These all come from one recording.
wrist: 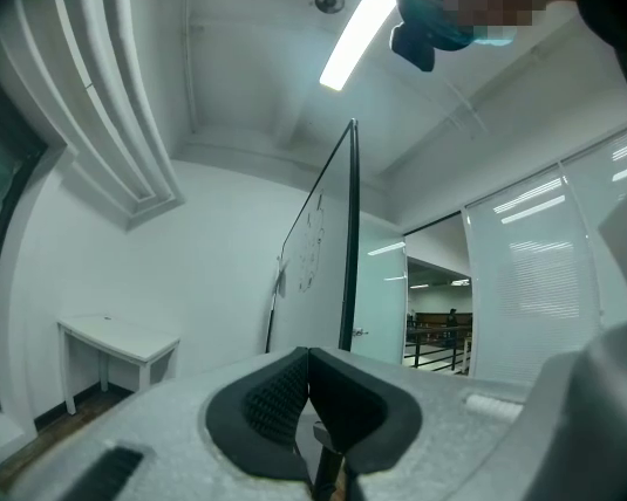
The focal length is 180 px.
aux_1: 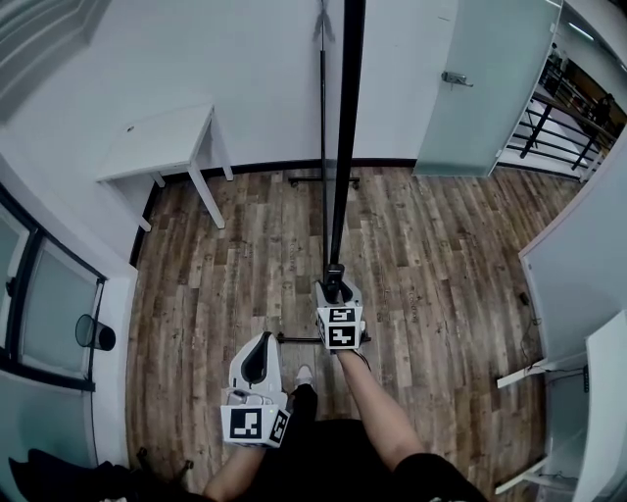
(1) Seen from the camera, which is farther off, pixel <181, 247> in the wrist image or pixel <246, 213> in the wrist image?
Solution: pixel <246, 213> in the wrist image
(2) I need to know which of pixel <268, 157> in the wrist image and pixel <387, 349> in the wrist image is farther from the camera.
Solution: pixel <268, 157> in the wrist image
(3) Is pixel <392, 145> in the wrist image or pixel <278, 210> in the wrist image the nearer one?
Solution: pixel <278, 210> in the wrist image
